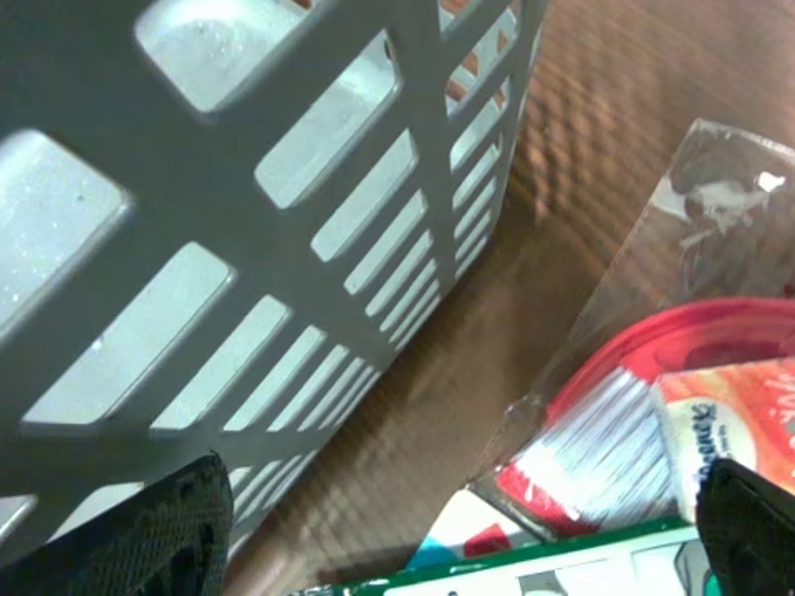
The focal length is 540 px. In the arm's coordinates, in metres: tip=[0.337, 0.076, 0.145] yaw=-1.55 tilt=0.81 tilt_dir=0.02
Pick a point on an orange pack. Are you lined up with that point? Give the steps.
Orange pack: at (780, 414)
Spot straight below the gripper: (462, 496)
Gap right in the picture ≈ 0.115 m
Gap up in the picture ≈ 0.028 m
Picture right, in the arm's axes = (cos(yaw), sin(yaw)) = (cos(-1.55), sin(-1.55)) = (0.021, -1.000)
Picture up, in the arm's axes = (-sin(yaw), cos(yaw)) = (1.000, 0.021)
Move = gap right * picture right + gap up * picture up = 0.115 * (0.021, -1.000) + 0.028 * (1.000, 0.021) = (0.030, -0.114) m
New position = tip + move = (0.337, 0.076) + (0.030, -0.114) = (0.367, -0.038) m
Distance to move = sqrt(0.030^2 + (-0.114)^2) = 0.118 m
Lined up (within 0.02 m)? 0.118 >= 0.02, so no
